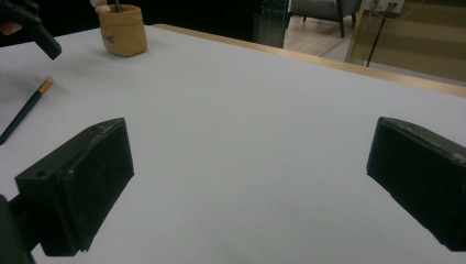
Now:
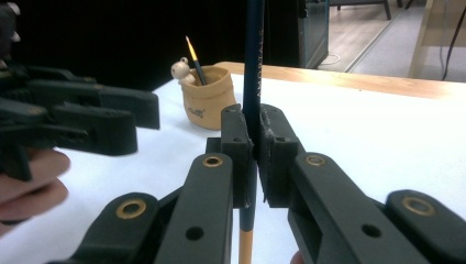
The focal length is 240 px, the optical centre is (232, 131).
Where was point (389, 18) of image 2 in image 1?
[342, 36]
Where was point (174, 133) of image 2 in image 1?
[89, 55]
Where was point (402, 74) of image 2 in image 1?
hidden
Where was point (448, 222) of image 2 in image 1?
on the gripper
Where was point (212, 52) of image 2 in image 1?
hidden
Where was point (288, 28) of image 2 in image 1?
[244, 19]
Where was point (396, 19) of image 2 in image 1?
[348, 38]
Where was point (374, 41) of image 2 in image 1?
[325, 52]
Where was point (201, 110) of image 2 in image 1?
[112, 36]
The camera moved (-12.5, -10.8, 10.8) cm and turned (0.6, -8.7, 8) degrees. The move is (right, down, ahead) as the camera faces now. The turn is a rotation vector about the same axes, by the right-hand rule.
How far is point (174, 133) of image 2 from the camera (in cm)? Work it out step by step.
In image 1: (89, 55)
Lens distortion: small
Without the rotation = (89, 55) rotated by (-0.6, 8.7, -8) degrees = (127, 80)
Disparity in y = 80 - 133 = -53 px
Pixels from centre = 80 - 131 = -51 px
Depth = (focal length · move down - pixels from centre · move ahead) / disparity = (240 · (-10.8) - (-51) · 10.8) / (-53) = (-2592 - (-550.8)) / (-53) = -2041.2 / (-53) = 38.5 cm
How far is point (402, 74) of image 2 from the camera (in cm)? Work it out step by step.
In image 1: hidden, so can't triangulate
Depth by eye ≈ 173.7 cm
